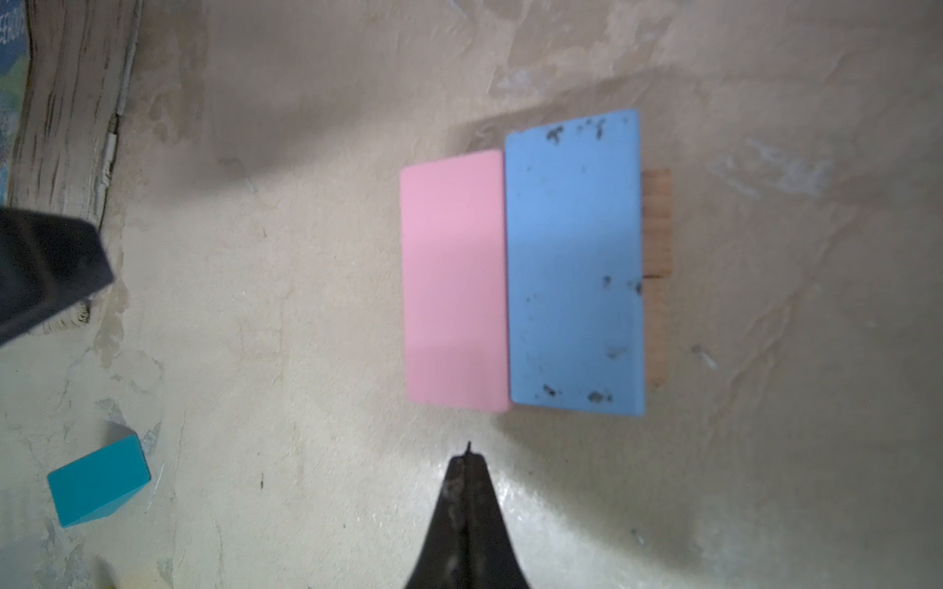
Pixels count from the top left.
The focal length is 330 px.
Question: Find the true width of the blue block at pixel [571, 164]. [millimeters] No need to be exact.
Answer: Roughly 28 mm.

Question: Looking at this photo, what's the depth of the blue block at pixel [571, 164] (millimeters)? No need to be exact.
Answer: Roughly 74 mm.

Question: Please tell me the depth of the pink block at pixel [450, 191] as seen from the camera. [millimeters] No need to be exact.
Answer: 85 mm from the camera.

